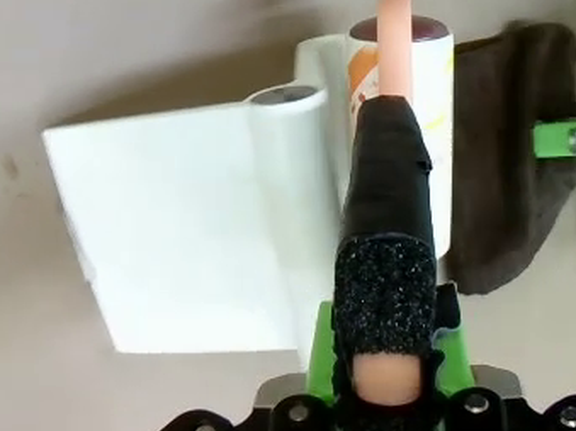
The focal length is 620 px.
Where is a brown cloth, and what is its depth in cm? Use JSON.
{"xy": [517, 73], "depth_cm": 39.1}
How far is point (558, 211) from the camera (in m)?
0.458
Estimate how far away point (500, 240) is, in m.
0.402
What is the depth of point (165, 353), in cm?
26.7
